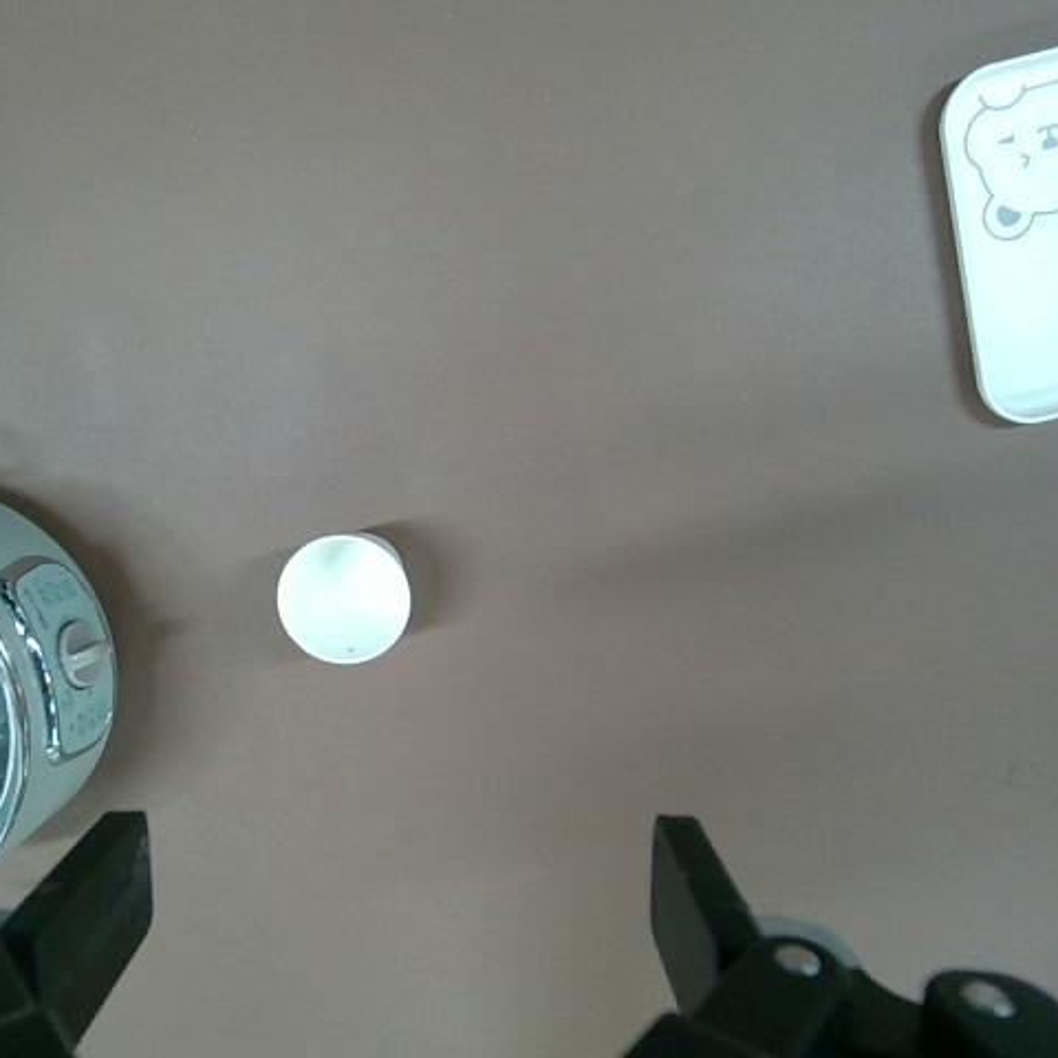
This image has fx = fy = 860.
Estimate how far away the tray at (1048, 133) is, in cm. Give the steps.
Actual size ≈ 22.2 cm
Opposite edges: (1046, 51), (1046, 417)
Size in the image = 417 − 51 = 366 px
Distance from the camera = focal length × actual size ÷ size in the image = 860 × 22.2 ÷ 366 = 52.2 cm
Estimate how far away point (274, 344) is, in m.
0.557
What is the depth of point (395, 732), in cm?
59.3
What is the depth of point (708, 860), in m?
0.131
